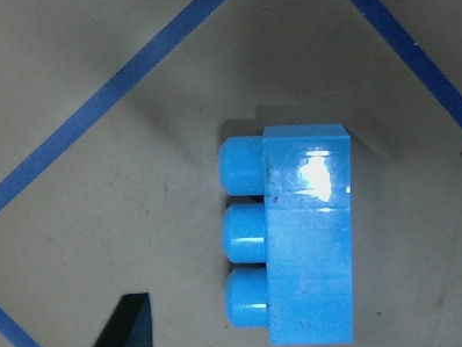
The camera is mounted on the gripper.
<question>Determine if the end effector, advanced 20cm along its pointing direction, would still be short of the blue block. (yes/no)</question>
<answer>No.</answer>
